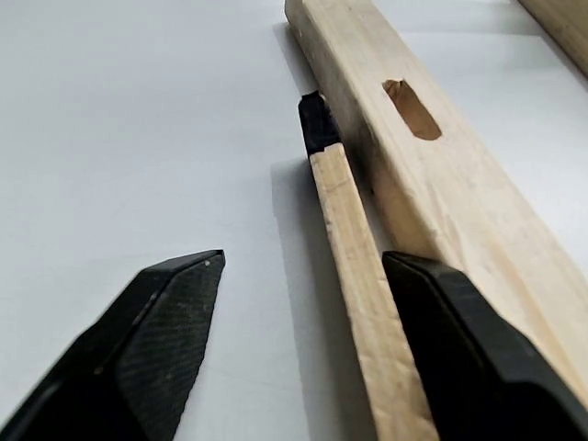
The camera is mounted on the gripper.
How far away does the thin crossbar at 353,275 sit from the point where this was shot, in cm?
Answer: About 7.1cm
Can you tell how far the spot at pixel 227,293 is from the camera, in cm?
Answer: About 8.8cm
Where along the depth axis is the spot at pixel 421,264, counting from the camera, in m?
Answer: About 0.075m
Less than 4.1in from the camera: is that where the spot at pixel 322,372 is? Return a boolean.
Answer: True
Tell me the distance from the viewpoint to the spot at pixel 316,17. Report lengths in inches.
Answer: About 4.8in
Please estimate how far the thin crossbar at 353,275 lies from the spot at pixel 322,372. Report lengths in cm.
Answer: About 3.0cm
